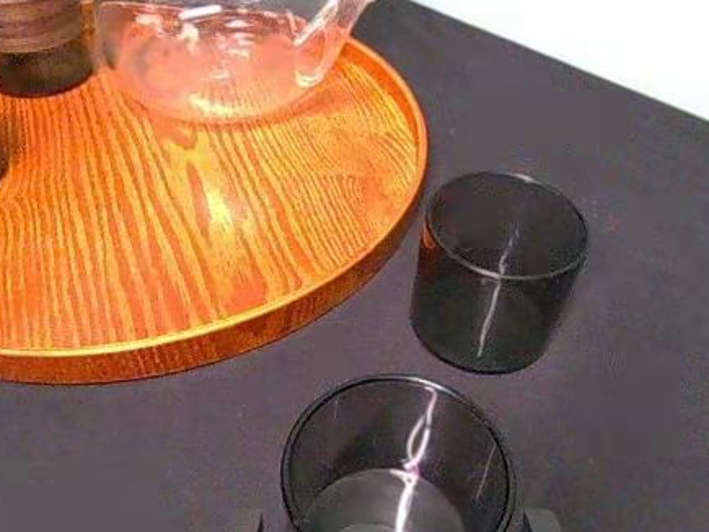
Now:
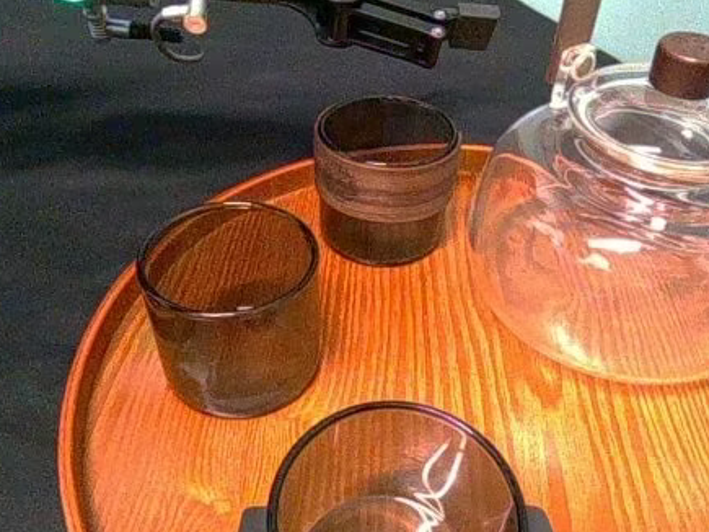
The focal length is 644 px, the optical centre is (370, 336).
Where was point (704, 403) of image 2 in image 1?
[296, 123]
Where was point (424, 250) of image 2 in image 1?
[78, 76]
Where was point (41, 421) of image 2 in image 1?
out of view
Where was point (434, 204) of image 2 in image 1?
[68, 29]
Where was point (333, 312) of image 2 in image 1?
[11, 131]
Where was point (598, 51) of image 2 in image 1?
out of view
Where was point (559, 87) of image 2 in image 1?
out of view
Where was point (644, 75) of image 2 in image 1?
out of view
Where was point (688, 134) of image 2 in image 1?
out of view
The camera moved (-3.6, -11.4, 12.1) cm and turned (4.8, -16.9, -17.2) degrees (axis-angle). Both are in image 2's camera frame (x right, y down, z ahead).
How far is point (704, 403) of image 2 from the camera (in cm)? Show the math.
Same point in image 1: (296, 123)
Lens distortion: small
With the camera's turn undone = (296, 123) rotated by (-4.8, 16.9, 17.2) degrees = (543, 193)
Shift in y = 193 - 403 = -210 px
Pixels from centre = 193 - 336 = -143 px
Depth = (focal length * move down - pixels from centre * move ahead) / shift = (644 * (-11.4) - (-143) * 12.1) / (-210) = (-7341.6 - (-1730.3)) / (-210) = -5611.3 / (-210) = 26.7 cm
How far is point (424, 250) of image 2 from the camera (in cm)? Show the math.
Same point in image 1: (78, 76)
Lens distortion: small
With the camera's turn undone = (78, 76) rotated by (-4.8, 16.9, 17.2) degrees = (360, 111)
Shift in y = 111 - 250 = -139 px
Pixels from centre = 111 - 336 = -225 px
Depth = (focal length * move down - pixels from centre * move ahead) / shift = (644 * (-11.4) - (-225) * 12.1) / (-139) = (-7341.6 - (-2722.5)) / (-139) = -4619.1 / (-139) = 33.2 cm
